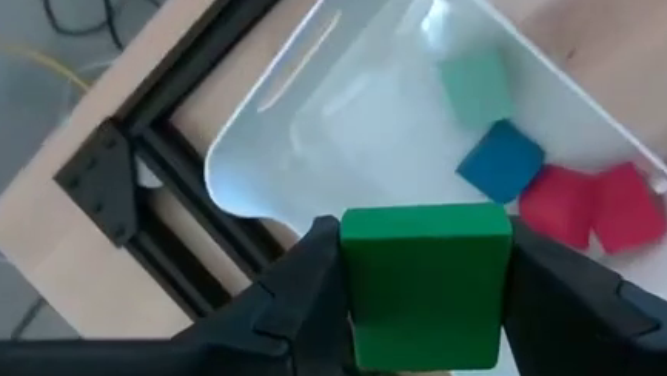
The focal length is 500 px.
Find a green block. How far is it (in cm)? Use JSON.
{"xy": [424, 253], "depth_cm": 8.7}
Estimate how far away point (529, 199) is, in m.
0.252
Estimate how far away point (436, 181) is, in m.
0.284
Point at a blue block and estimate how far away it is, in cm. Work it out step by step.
Location: (499, 167)
Edges: (481, 190), (524, 136)
Size in pixels = √((524 - 481)² + (190 - 136)²) = 69 px
Physical size ≈ 3.5 cm
Depth = focal length × physical size / size in pixels = 500 × 3.5 / 69 = 25.4 cm
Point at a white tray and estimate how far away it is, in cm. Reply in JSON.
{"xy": [342, 137], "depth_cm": 28.8}
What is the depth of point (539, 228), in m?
0.249
